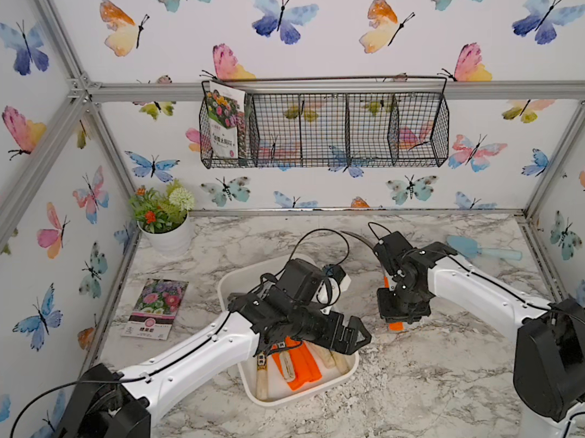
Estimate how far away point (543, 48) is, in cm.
89.7
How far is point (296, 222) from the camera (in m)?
1.22
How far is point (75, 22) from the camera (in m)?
0.86
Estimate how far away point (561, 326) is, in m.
0.54
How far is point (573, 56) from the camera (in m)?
0.92
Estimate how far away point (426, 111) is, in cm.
96.9
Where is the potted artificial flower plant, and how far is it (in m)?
(162, 220), 1.022 m
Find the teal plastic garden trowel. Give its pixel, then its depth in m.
(470, 248), 1.149 m
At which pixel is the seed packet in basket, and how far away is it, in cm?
(226, 106), 88.7 cm
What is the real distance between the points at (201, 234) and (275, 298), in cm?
61.6
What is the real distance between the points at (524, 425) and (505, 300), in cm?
19.9
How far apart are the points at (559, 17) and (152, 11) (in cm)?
84.3
